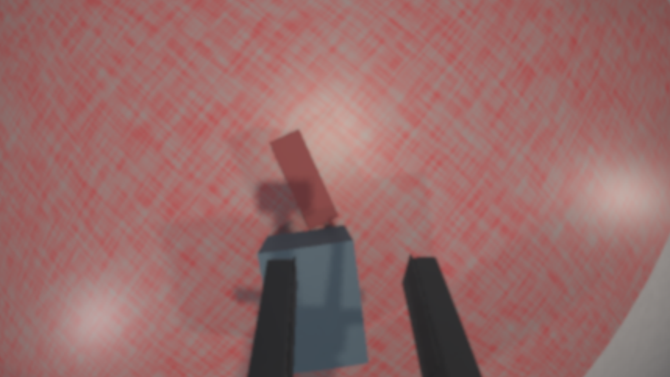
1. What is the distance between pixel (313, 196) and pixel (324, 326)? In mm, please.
101
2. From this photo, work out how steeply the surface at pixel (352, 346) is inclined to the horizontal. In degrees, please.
0
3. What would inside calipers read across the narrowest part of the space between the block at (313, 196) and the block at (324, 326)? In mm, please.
5
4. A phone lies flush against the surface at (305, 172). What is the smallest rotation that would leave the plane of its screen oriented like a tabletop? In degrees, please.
0
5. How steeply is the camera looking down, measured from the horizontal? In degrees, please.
84
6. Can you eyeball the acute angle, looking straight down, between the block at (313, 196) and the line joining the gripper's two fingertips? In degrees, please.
65
